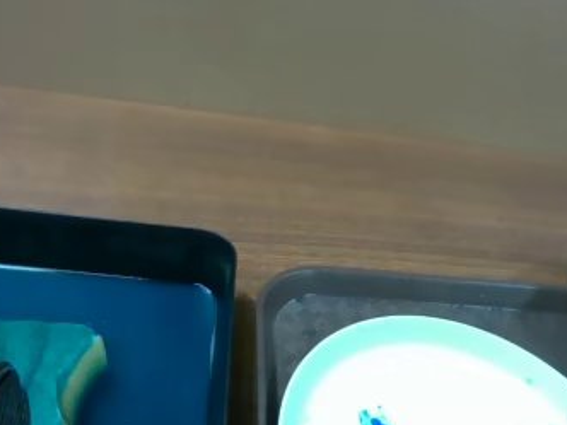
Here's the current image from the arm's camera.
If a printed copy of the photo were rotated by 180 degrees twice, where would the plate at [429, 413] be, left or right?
right
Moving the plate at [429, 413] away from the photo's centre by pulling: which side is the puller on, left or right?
right
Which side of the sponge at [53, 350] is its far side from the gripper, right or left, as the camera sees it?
left
